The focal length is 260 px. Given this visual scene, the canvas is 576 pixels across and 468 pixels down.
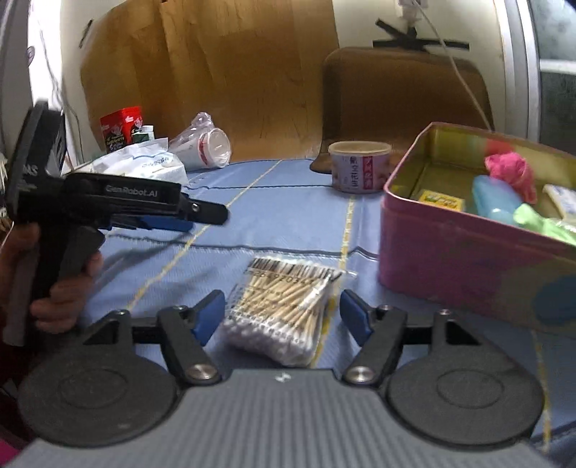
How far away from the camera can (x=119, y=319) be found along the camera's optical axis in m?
0.08

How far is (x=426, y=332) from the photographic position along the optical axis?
79 millimetres

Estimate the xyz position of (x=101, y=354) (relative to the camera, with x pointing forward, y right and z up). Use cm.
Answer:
(5.4, -4.8, -3.3)

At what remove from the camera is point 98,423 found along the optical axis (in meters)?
0.03

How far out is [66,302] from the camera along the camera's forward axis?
139 millimetres

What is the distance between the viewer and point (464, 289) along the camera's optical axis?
0.14 meters

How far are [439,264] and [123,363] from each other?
0.542 ft

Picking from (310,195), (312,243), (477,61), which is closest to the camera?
(312,243)

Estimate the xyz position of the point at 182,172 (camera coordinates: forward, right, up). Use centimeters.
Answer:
(43.6, -17.0, 10.2)

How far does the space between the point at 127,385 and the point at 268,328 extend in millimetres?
77

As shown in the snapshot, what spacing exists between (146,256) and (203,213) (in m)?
0.13

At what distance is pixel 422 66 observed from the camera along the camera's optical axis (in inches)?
15.98

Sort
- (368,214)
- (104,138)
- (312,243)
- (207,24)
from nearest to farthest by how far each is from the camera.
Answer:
(312,243) < (368,214) < (207,24) < (104,138)

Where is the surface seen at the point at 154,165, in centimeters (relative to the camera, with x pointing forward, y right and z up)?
(41.6, -21.7, 11.3)

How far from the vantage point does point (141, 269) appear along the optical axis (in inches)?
9.18

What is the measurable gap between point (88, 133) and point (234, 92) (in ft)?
1.80

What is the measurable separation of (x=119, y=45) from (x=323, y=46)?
1.846ft

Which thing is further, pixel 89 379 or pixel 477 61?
pixel 477 61

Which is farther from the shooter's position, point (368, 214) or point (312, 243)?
point (368, 214)

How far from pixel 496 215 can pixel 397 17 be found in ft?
1.64

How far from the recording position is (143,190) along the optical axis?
12.8 cm

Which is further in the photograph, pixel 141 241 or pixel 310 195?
pixel 310 195

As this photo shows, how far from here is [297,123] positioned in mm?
563
